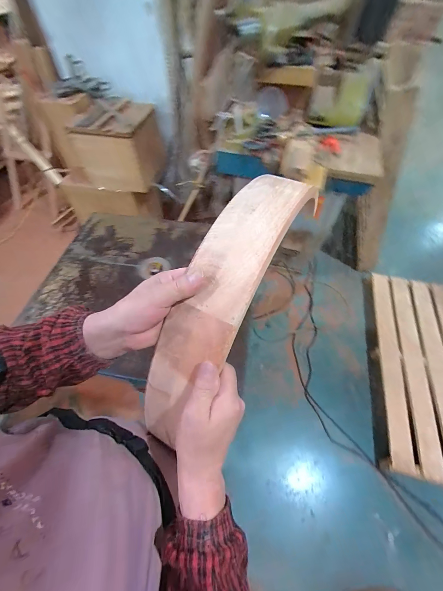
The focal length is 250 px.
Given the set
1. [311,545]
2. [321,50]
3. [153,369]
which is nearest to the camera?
[153,369]

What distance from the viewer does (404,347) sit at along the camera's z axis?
4.780ft

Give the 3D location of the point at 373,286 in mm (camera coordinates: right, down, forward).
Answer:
(1047, -64, 1732)

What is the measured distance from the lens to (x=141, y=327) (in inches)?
11.53

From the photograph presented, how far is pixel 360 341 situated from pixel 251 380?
0.70 metres

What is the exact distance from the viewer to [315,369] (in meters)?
1.49

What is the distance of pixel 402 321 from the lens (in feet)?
5.04

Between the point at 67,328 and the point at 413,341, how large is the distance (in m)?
1.74

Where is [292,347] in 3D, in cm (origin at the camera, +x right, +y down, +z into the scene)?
(42.6, 31.3, 151.3)

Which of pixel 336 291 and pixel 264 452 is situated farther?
pixel 336 291

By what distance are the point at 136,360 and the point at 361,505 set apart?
115.0 cm

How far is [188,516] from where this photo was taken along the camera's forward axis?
9.61 inches

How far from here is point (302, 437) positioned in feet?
4.18

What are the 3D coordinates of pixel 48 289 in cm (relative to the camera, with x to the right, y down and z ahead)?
(-52.7, -1.8, 76.8)

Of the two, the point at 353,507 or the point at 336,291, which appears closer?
the point at 353,507

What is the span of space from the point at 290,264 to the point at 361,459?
1140mm

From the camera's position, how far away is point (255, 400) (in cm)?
144.2

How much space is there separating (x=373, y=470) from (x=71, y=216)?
255.5cm

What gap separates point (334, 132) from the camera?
46.03 inches

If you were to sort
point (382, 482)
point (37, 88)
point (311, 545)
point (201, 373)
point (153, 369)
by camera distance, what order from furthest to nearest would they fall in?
point (37, 88)
point (382, 482)
point (311, 545)
point (153, 369)
point (201, 373)

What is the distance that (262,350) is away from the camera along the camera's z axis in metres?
1.55

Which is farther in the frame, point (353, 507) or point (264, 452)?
point (264, 452)

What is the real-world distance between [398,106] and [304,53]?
60.4cm
